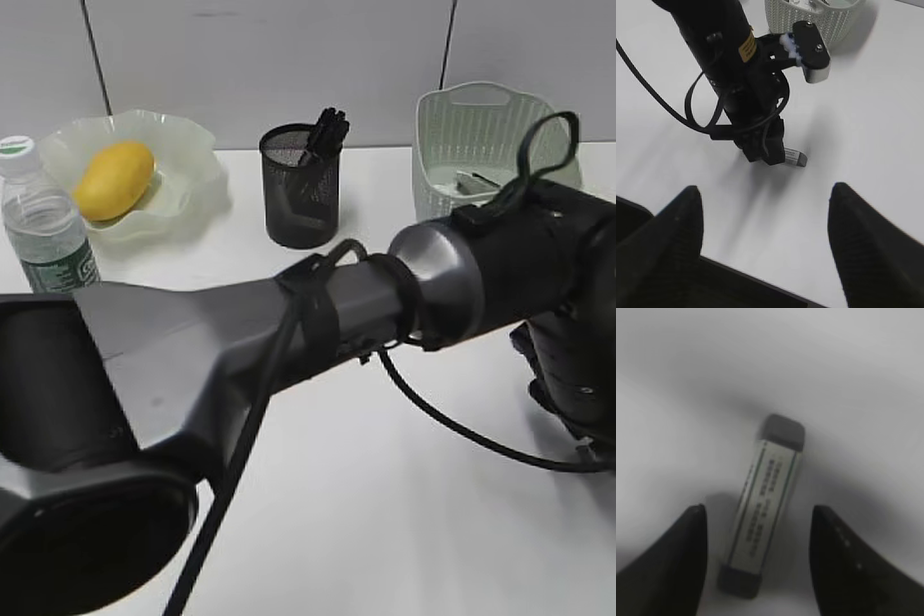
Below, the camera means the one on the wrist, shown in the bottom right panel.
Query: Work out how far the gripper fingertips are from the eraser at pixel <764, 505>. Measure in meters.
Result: 0.008 m
